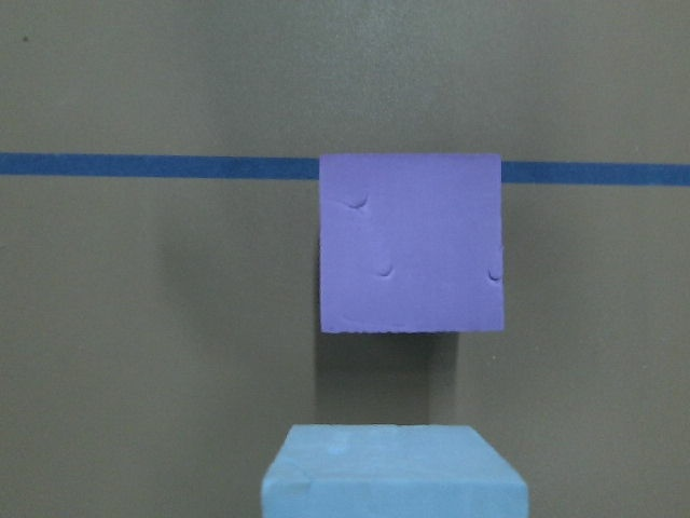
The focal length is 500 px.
the spot at pixel (439, 376) vs the spot at pixel (357, 209) closest	The spot at pixel (357, 209).
the spot at pixel (652, 400) vs the spot at pixel (433, 289) closest	The spot at pixel (433, 289).
the spot at pixel (435, 123) to the spot at pixel (439, 376) dist	11.4 cm.
depth at the spot at pixel (203, 435)	22.4 cm.
the spot at pixel (568, 475) range from camera	22.5 cm.
measured depth of the spot at pixel (435, 123)	22.5 cm.
